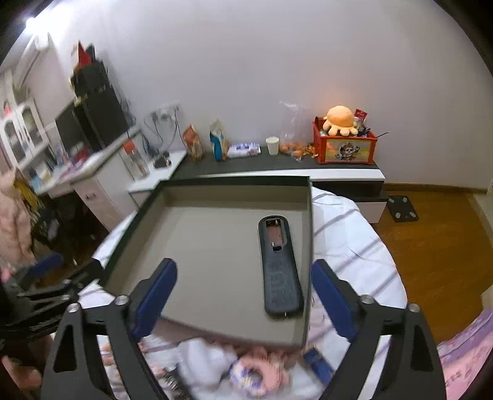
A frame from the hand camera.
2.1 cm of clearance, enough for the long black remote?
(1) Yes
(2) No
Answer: 2
